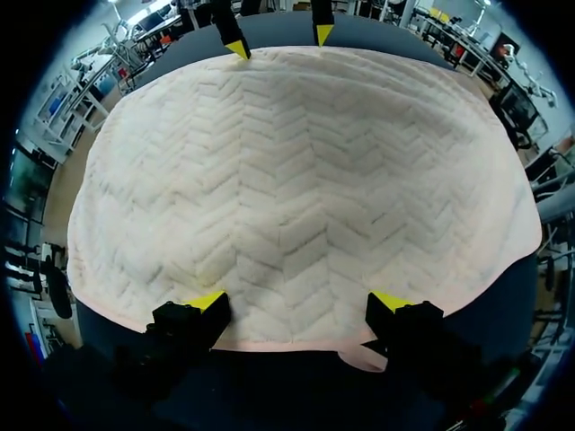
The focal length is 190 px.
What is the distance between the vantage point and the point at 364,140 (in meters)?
0.126

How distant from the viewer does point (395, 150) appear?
12.4cm

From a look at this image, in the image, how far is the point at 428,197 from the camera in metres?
0.115

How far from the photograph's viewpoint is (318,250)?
0.108m

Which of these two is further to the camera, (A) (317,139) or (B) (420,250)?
(A) (317,139)

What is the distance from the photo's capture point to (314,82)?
14.2cm

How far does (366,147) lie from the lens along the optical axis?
4.91 inches

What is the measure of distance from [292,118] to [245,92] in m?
0.060

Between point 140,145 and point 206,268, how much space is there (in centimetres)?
15.0

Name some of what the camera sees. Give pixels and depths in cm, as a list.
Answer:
- towel (296,180): 11.9 cm

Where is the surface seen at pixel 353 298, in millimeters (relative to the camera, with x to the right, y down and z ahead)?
(34, 44, 100)

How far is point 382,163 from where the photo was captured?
4.79 inches

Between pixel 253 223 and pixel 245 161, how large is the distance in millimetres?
45

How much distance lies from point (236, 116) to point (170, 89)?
5.28 inches

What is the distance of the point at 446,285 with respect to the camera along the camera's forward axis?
9.9 cm

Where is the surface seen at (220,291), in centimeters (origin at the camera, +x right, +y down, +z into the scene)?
(-4.3, 4.0, 10.0)

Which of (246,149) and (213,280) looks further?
(246,149)

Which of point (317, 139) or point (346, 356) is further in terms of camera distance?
point (317, 139)
